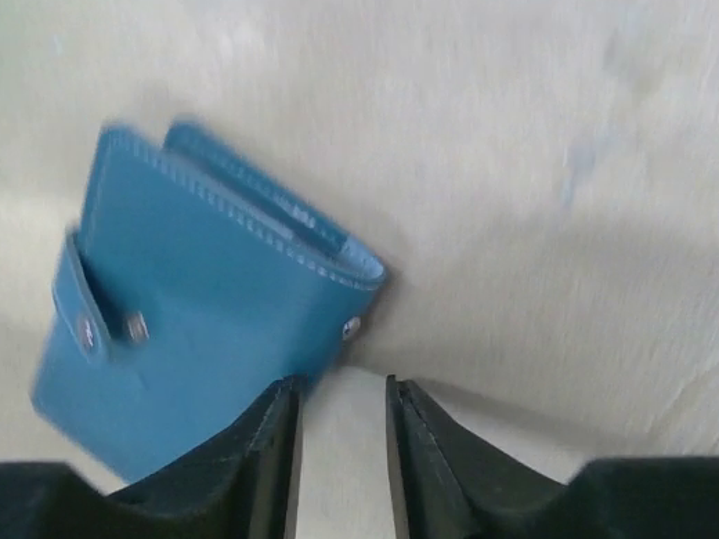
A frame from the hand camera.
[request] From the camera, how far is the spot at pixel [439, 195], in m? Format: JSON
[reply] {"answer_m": 0.145}
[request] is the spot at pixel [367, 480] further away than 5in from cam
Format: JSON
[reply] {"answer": true}
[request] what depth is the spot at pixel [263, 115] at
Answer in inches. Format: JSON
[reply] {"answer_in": 6.2}
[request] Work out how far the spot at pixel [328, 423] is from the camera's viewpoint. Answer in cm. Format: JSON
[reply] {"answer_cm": 17.6}
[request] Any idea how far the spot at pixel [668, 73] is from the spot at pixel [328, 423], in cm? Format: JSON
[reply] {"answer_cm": 12.4}
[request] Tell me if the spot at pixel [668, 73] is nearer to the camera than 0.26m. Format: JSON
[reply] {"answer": true}
